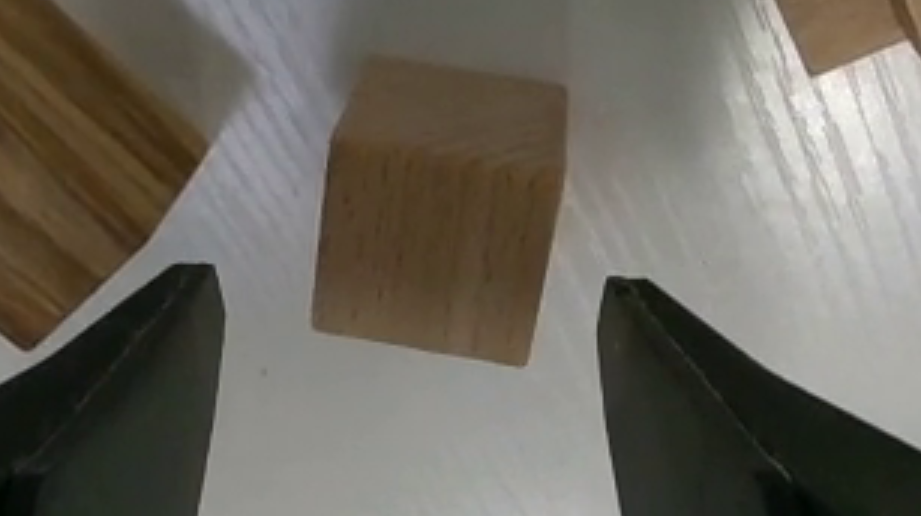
A grasp on the grained block @ 448,157 requires a jaw opening of about 3 centimetres.
